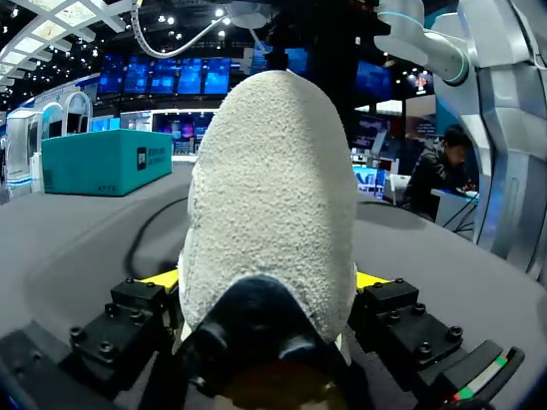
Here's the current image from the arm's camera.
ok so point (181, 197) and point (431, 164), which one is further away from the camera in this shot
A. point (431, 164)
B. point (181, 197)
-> A. point (431, 164)
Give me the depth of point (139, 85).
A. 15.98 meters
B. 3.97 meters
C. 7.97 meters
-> B. 3.97 meters
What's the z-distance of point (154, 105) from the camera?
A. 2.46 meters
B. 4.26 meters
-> B. 4.26 meters
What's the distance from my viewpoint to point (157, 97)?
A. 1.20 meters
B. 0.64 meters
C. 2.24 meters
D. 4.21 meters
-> D. 4.21 meters
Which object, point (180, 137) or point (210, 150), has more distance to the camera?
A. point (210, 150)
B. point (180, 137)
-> B. point (180, 137)
